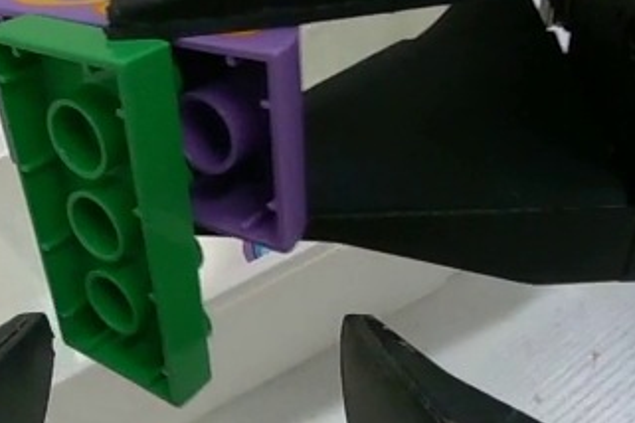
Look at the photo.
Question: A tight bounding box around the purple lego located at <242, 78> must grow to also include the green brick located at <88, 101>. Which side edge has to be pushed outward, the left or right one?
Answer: left

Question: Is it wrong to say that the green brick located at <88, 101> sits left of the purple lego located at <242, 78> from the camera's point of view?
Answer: no

